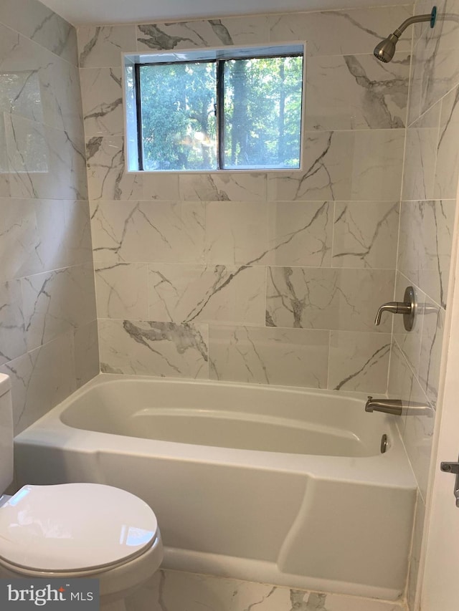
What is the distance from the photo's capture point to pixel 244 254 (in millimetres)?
2348

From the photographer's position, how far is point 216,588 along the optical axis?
1747mm

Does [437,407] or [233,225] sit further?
[233,225]

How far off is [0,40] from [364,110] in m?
1.55

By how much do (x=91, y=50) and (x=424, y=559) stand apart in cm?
262

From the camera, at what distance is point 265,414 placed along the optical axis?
7.98 feet

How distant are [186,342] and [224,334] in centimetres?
22

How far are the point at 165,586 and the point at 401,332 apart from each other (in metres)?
1.42

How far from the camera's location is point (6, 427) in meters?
1.53

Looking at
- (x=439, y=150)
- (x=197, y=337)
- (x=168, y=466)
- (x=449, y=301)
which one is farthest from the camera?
(x=197, y=337)

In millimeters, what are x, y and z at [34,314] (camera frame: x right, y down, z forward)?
(-861, 38, 2002)

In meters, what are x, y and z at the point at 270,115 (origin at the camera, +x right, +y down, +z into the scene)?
(0.21, -0.99, 2.36)

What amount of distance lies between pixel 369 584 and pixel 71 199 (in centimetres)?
213

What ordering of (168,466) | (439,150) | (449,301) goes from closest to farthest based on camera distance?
1. (449,301)
2. (439,150)
3. (168,466)

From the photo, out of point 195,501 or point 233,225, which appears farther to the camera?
point 233,225

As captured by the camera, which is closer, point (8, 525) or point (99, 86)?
point (8, 525)

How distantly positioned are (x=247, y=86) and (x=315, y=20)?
45 cm

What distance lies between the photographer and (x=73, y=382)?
7.68 feet

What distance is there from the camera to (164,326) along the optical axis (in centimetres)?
251

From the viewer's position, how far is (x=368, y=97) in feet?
6.87

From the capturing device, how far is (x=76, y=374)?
7.77 ft

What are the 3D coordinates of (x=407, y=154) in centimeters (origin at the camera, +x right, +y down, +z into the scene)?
(80, -68, 204)

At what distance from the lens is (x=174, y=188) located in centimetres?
235
